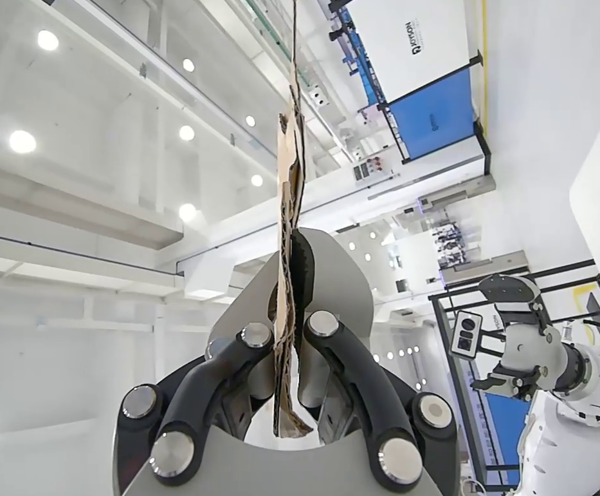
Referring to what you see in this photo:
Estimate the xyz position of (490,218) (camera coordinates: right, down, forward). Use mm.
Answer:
(2666, -410, 4356)

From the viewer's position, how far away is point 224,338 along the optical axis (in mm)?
93

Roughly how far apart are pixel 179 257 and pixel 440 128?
370.5cm

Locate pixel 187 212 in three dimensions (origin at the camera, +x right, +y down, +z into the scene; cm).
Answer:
(-156.8, -45.4, 405.0)

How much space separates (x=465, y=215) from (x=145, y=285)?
463.4 centimetres

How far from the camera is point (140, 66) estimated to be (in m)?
3.77

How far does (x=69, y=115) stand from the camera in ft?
10.30

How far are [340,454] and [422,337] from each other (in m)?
6.85

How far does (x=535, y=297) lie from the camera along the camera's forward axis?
13.76 inches

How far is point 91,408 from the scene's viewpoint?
2.64 m

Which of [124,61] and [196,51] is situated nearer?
[124,61]

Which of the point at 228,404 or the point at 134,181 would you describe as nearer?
the point at 228,404

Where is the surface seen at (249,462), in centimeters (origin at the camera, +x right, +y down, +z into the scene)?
(-1.1, 4.3, 6.0)

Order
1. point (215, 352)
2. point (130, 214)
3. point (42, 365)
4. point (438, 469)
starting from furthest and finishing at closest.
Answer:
point (130, 214)
point (42, 365)
point (215, 352)
point (438, 469)

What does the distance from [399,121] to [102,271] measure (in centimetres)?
365.1

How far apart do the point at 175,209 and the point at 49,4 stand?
2425 mm

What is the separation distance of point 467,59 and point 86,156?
161.22 inches

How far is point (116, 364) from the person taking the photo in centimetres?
291.1

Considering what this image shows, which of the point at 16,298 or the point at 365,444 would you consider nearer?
the point at 365,444

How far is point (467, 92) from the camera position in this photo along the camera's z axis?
343.0cm

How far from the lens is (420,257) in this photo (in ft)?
17.99

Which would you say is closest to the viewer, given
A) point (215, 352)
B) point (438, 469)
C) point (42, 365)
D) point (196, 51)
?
point (438, 469)

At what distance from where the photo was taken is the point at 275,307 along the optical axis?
108mm
